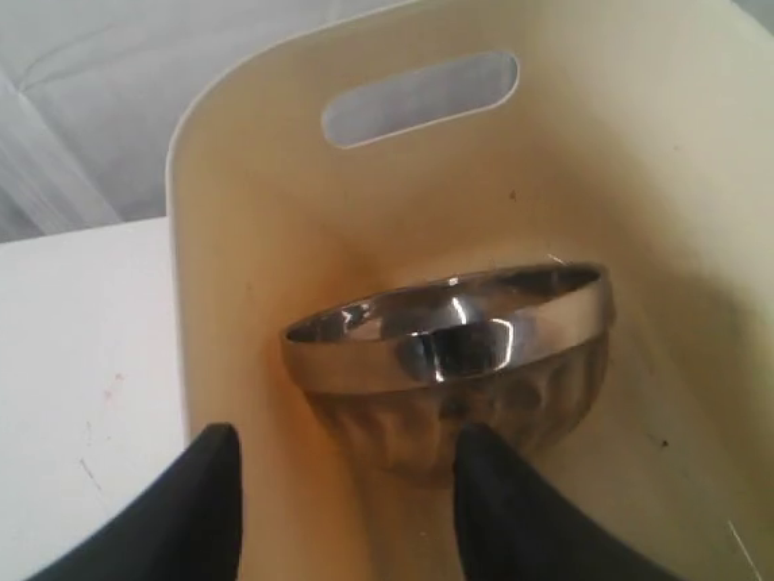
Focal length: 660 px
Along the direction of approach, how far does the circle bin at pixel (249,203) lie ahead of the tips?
Approx. 0.151 m.
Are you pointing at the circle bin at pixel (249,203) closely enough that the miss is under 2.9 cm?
no
